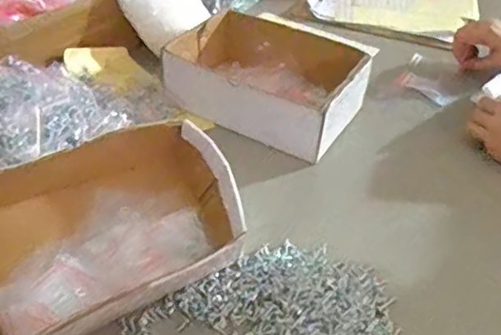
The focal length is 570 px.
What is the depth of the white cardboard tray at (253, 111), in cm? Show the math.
Opposite edges: (165, 46), (358, 111)
Actual span ≈ 29.6 cm
Span in the image = √((358 - 165)² + (111 - 46)²) = 204 px
Distance = focal length · actual span / span in the image = 570 · 29.6 / 204 = 82.7 cm
